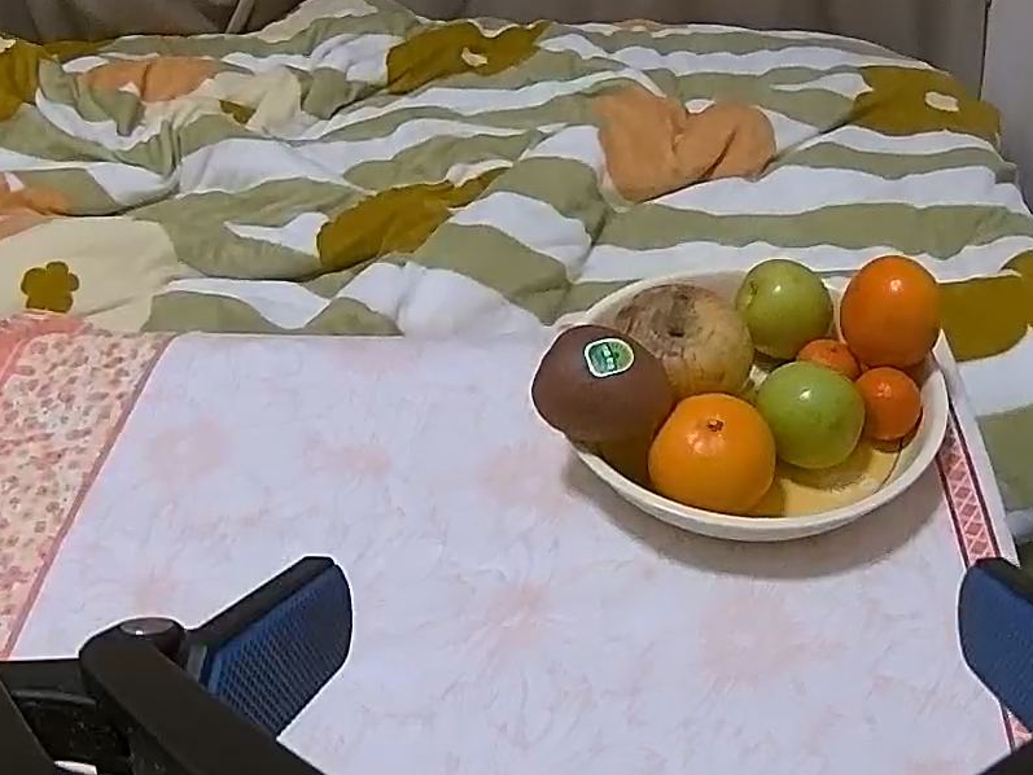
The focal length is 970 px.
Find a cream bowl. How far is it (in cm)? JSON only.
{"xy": [874, 508], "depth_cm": 42.2}
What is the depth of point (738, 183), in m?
1.087
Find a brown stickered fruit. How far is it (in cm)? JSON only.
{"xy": [602, 392], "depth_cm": 43.0}
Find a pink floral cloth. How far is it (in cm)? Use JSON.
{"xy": [440, 528], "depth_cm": 45.3}
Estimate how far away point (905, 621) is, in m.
0.410
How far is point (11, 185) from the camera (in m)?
1.000
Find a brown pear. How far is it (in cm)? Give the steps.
Pixel: (686, 336)
Endpoints: (645, 288), (744, 389)
Span in pixels = sqrt((744 - 645)^2 + (389 - 288)^2) = 141 px
Physical span: about 7.1 cm
Depth = focal length * physical span / span in pixels = 970 * 7.1 / 141 = 48.8 cm
